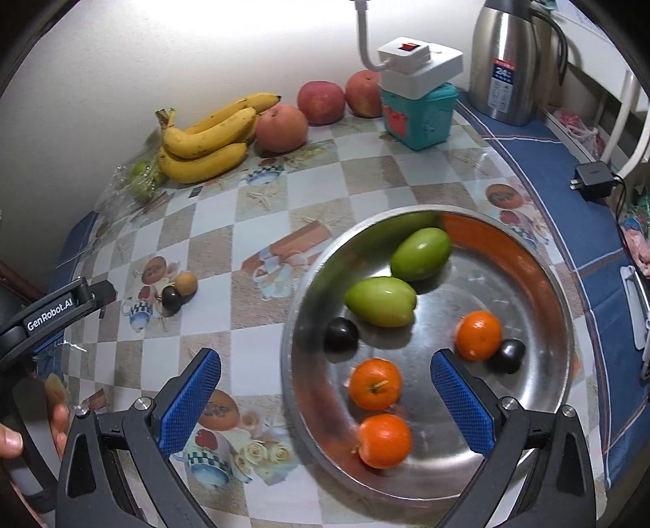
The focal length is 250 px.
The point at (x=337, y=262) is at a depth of 7.8 inches.
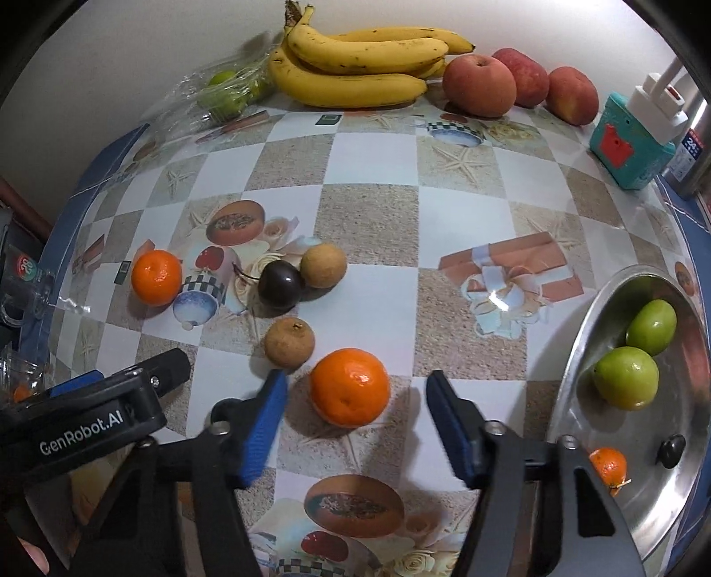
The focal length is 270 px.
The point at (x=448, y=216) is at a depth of 6.4 inches.
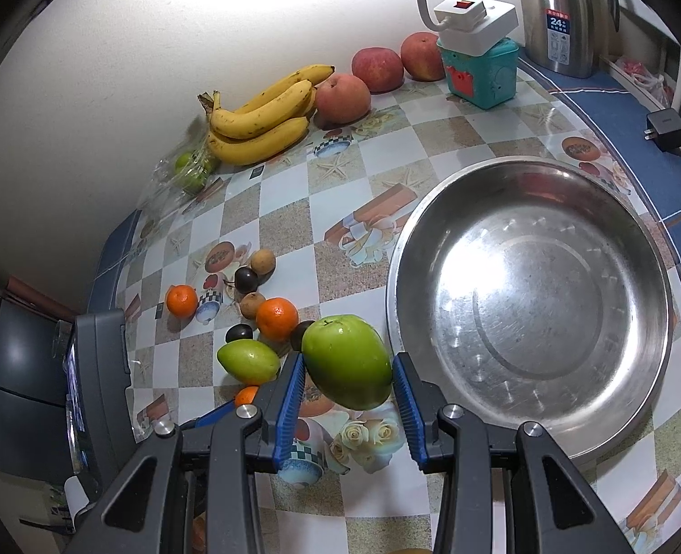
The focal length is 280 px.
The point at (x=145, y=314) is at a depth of 14.0 inches.
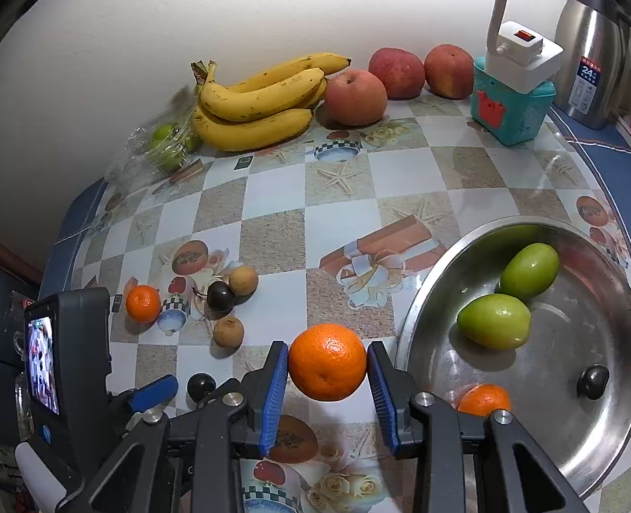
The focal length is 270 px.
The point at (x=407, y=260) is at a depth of 8.1 inches.
